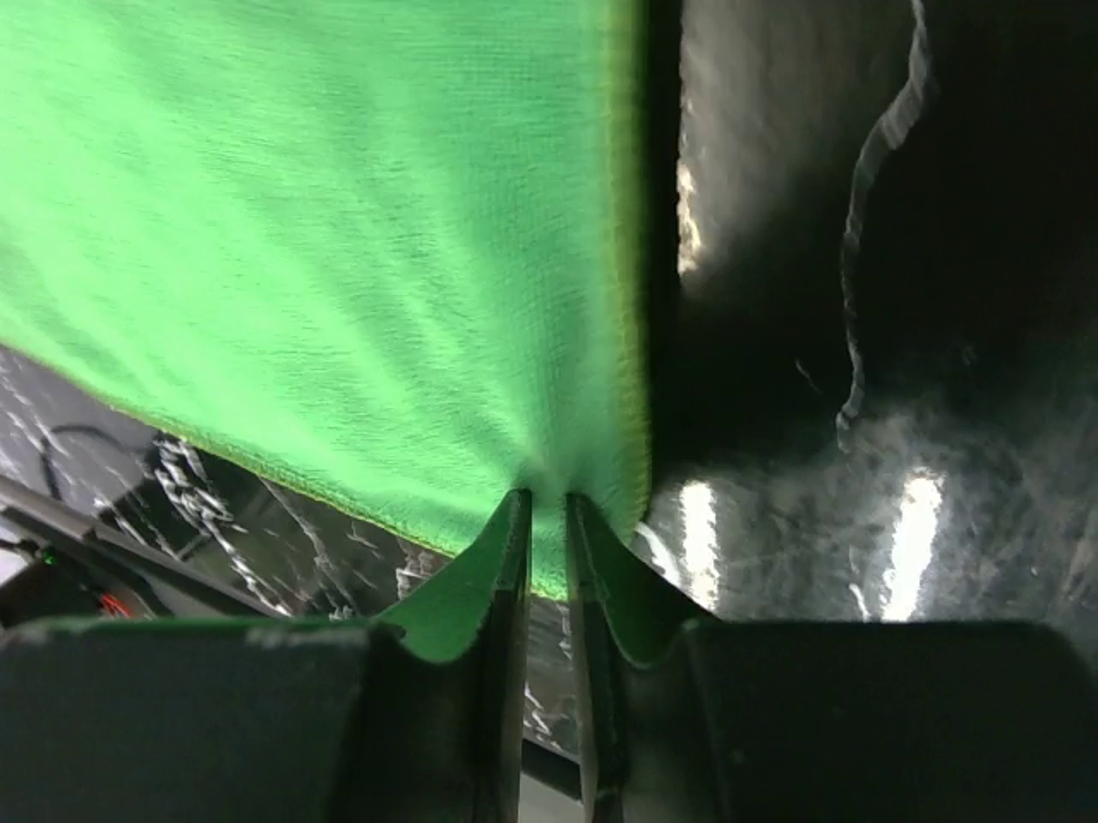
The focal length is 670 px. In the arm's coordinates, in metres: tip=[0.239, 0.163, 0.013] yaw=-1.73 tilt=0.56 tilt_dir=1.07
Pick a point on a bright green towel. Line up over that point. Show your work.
Bright green towel: at (321, 235)
Going straight down, the gripper lands at: (548, 506)
Gap right in the image ≈ -0.052 m
Gap up in the image ≈ 0.052 m
Image right, in the arm's axes = (cos(yaw), sin(yaw)) = (cos(-1.73), sin(-1.73)) = (-0.159, -0.987)
Image up, in the arm's axes = (-sin(yaw), cos(yaw)) = (0.987, -0.159)
Move = gap right · image right + gap up · image up = -0.052 · (-0.159, -0.987) + 0.052 · (0.987, -0.159) = (0.060, 0.043) m
New position = tip + move = (0.239, 0.163) + (0.060, 0.043) = (0.299, 0.206) m
Length of the move = √(0.060² + 0.043²) = 0.074 m
Lined up already (within 0.02 m)? 0.074 ≥ 0.02, so no
